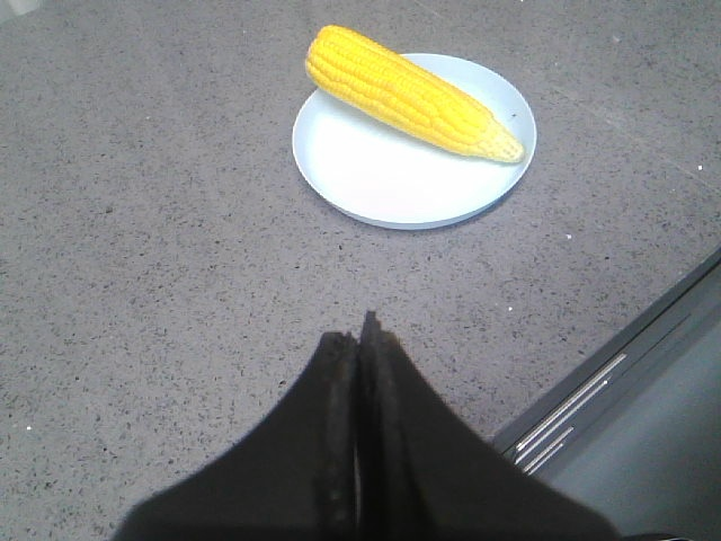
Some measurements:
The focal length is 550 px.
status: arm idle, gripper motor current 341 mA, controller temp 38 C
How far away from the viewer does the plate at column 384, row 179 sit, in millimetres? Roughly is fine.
The depth is 413 millimeters.
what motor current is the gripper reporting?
The gripper motor current is 341 mA.
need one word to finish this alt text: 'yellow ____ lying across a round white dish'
Corn
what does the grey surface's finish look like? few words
fine dark speckles on grey
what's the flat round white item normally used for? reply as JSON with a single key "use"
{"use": "serving food"}
